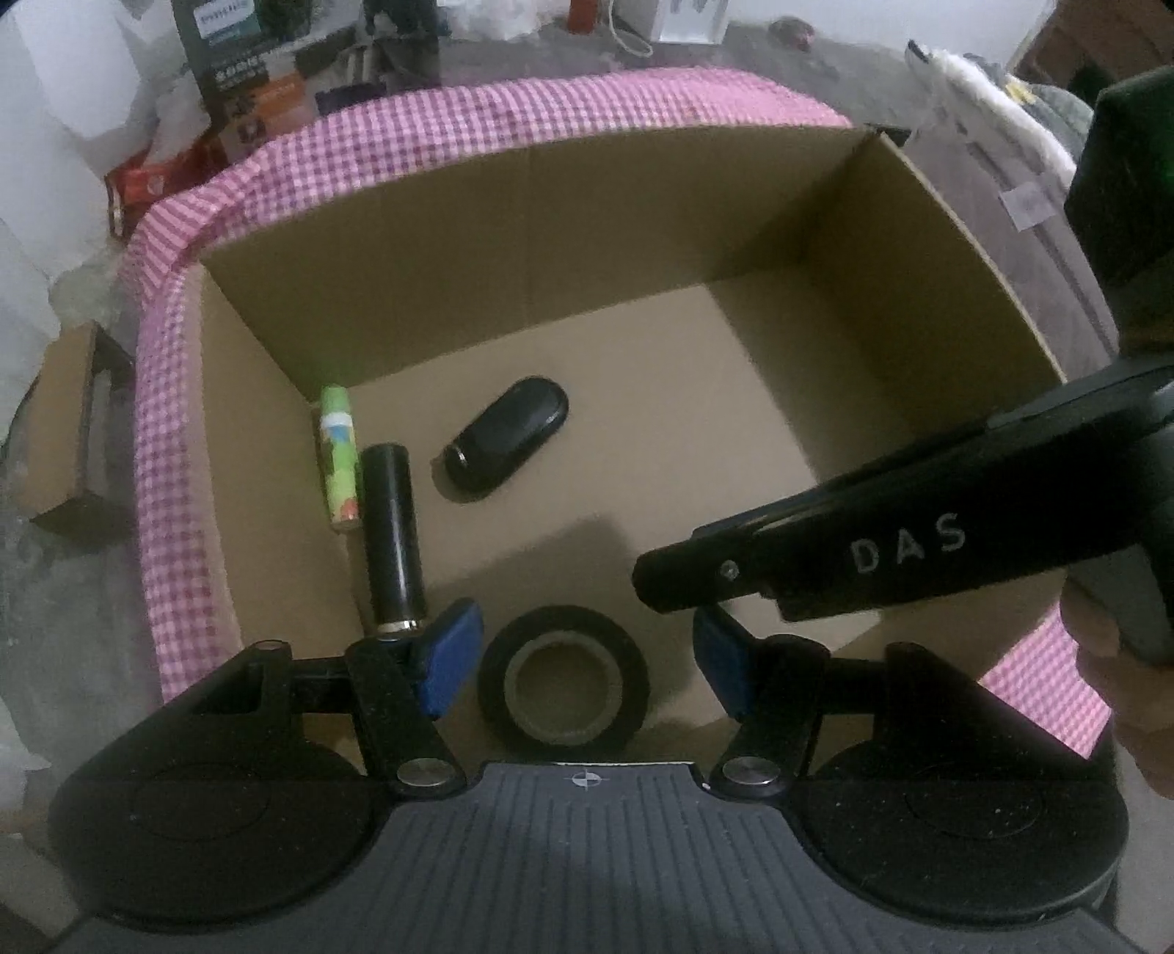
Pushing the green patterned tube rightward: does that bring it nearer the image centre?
yes

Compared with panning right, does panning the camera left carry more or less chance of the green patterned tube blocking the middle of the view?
more

